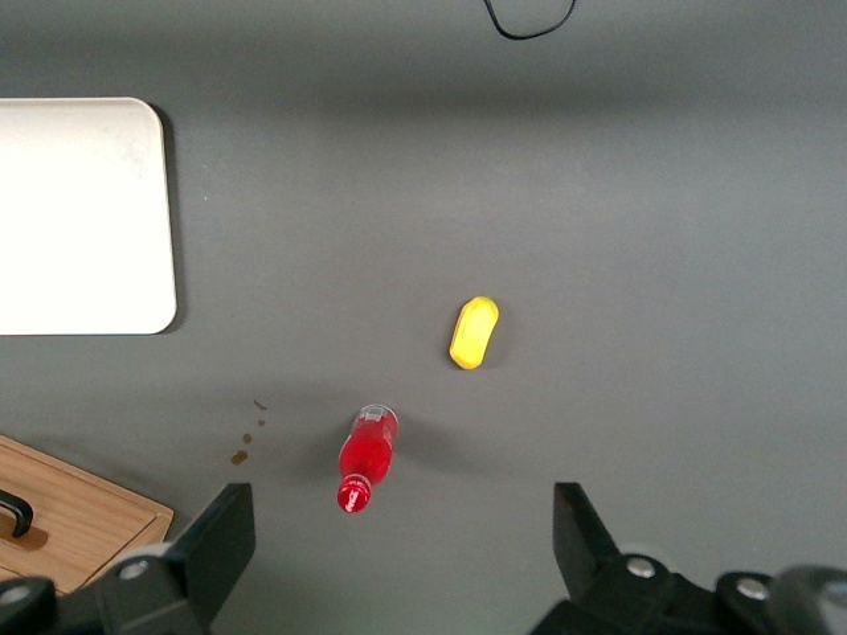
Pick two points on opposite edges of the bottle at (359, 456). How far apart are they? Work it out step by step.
True size ≈ 5.1 cm
Edge pixels: (342, 451), (390, 467)
Apparent size = √((390 - 342)² + (467 - 451)²) = 51 px
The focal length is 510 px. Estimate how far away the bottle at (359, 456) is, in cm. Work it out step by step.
Depth = focal length × true size / apparent size = 510 × 5.1 / 51 = 51.0 cm
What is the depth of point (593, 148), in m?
0.58
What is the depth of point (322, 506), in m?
0.65
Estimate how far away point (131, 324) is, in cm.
60.8
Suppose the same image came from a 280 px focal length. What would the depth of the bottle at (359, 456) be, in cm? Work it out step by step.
Depth = focal length × true size / apparent size = 280 × 5.1 / 51 = 28.0 cm
